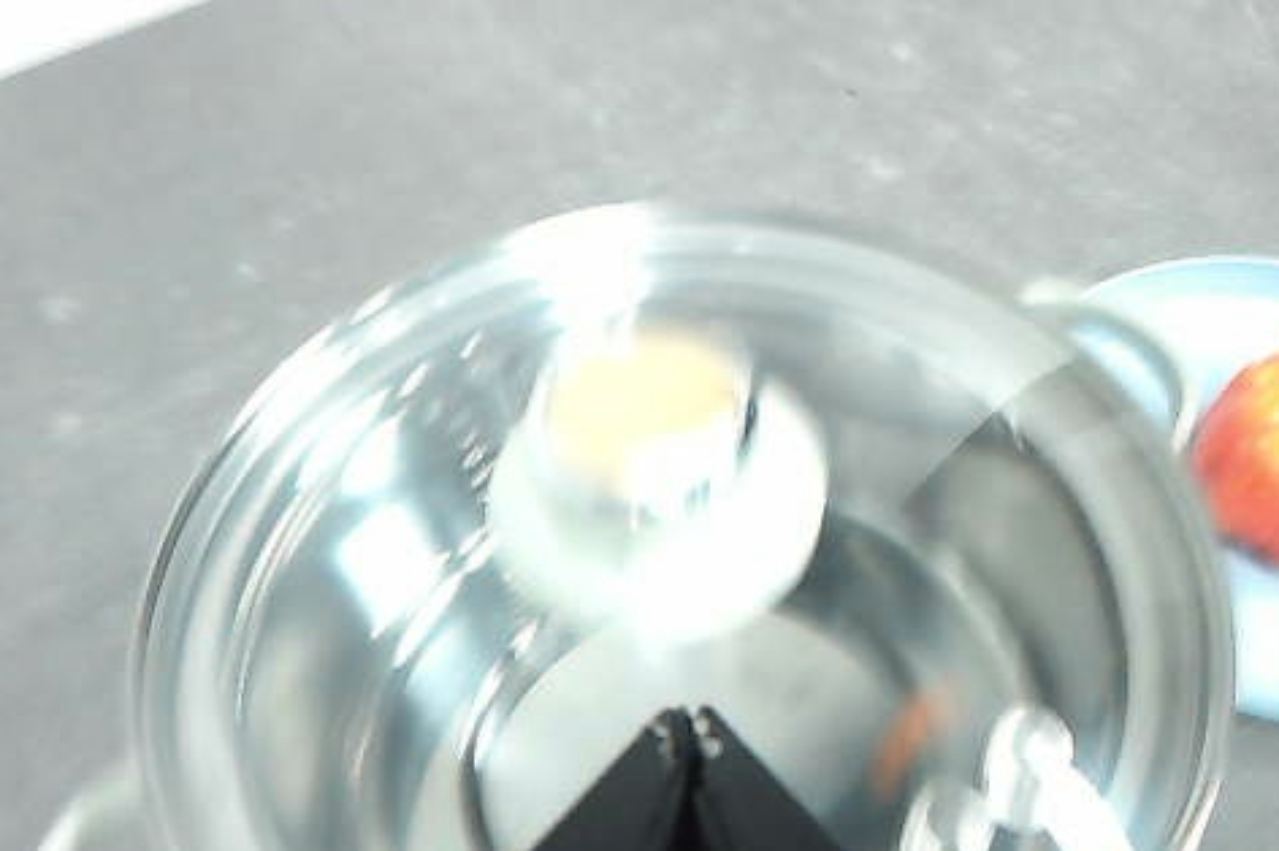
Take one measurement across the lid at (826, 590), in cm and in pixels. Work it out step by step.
True size ≈ 23.9 cm
Edge pixels: (149, 595), (1214, 588)
Size in pixels = sqrt((1214 - 149)^2 + (595 - 588)^2) = 1065 px
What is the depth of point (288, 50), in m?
0.66
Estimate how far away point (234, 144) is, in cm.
61.1
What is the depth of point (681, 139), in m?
0.58
